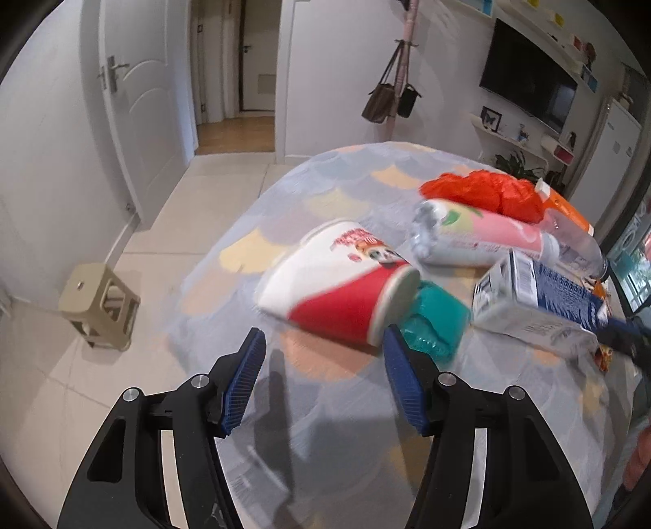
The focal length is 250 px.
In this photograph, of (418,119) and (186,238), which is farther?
(418,119)

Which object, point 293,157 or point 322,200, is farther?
point 293,157

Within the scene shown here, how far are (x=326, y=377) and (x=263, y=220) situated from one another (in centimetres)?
14.2

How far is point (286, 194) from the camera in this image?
0.24 metres

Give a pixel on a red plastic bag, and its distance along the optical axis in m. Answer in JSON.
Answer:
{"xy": [484, 191], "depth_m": 0.175}

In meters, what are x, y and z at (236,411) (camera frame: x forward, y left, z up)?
(0.072, 0.030, -0.048)

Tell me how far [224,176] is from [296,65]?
0.92 metres

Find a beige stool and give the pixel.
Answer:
(98, 305)

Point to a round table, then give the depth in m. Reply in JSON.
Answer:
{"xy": [326, 195], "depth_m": 0.240}

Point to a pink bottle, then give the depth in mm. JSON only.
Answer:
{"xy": [480, 240], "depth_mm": 161}

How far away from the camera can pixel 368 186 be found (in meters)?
0.26

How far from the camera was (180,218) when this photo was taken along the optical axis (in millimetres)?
1291

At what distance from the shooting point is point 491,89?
112.7 cm

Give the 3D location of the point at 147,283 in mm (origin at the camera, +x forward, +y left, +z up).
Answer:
(984, 858, -69)

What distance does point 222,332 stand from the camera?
0.481 feet

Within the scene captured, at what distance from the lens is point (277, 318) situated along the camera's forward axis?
0.503ft

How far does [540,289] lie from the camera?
118 millimetres

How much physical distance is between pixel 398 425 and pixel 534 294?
11.7 cm

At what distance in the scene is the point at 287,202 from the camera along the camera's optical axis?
230 mm

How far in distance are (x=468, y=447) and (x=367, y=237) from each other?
130 millimetres

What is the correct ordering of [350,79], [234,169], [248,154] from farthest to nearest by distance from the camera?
[248,154], [234,169], [350,79]
